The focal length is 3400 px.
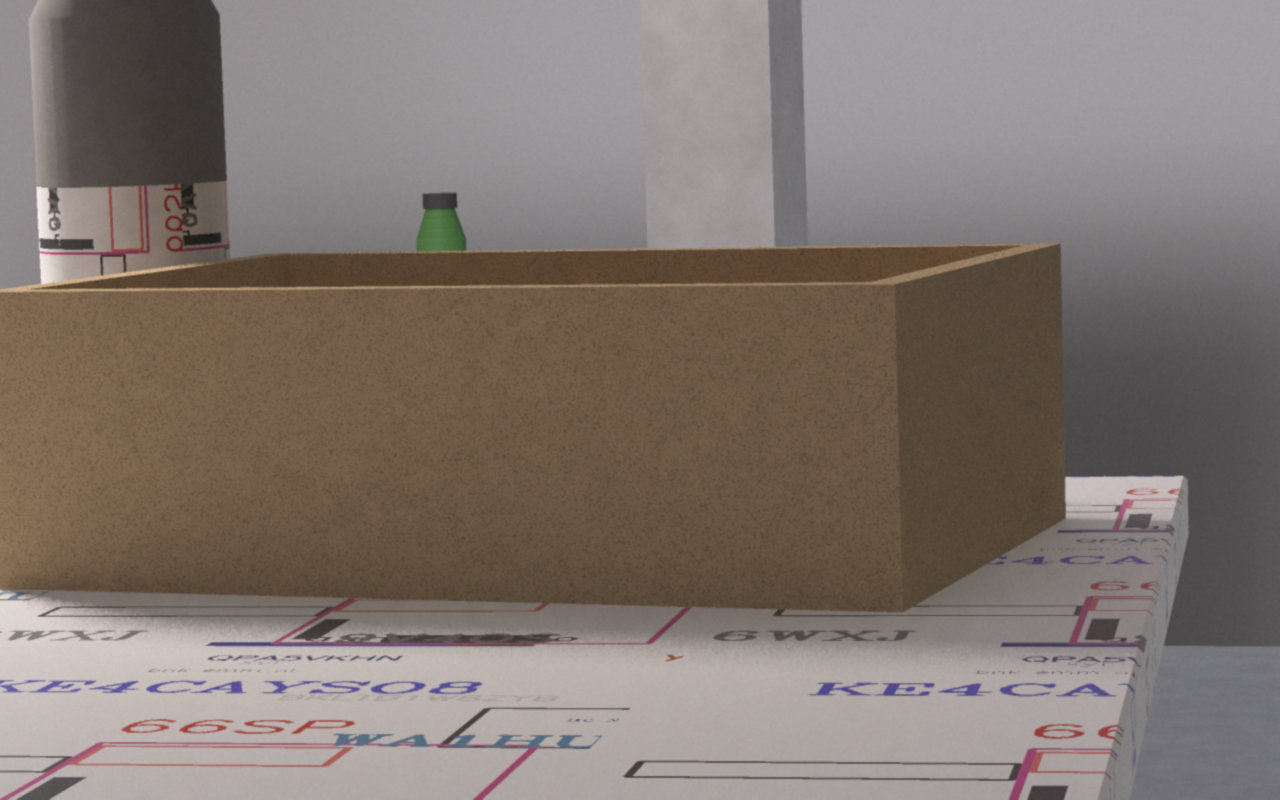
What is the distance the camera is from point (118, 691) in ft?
3.705

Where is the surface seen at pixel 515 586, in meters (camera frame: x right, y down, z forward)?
(-0.047, 0.071, 1.294)

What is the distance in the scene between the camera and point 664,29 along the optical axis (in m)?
3.276

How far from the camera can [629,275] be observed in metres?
1.529

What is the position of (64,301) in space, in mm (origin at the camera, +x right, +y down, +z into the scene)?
(-228, -39, 1349)

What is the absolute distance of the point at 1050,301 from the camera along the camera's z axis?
145.5cm

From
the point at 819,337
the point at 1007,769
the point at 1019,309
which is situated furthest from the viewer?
the point at 1019,309

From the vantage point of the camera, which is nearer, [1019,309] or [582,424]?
[582,424]

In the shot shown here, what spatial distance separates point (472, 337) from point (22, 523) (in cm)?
21.3

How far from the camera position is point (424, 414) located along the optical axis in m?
1.299

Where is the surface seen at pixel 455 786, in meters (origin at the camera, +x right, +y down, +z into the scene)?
(-0.052, 0.109, 0.960)

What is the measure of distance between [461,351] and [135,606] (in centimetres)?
16.2

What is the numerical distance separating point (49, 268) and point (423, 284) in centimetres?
17.3

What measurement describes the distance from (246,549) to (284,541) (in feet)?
0.056

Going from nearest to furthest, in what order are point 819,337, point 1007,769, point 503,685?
point 1007,769 < point 503,685 < point 819,337

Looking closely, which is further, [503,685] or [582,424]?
[582,424]

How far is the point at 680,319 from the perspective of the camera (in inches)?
49.59

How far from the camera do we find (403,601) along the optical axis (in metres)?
1.306

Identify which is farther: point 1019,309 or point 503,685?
point 1019,309

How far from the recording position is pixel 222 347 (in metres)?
1.327

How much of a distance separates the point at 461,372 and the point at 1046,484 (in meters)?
0.291

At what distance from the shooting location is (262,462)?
132.6 centimetres

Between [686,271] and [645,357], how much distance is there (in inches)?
10.14
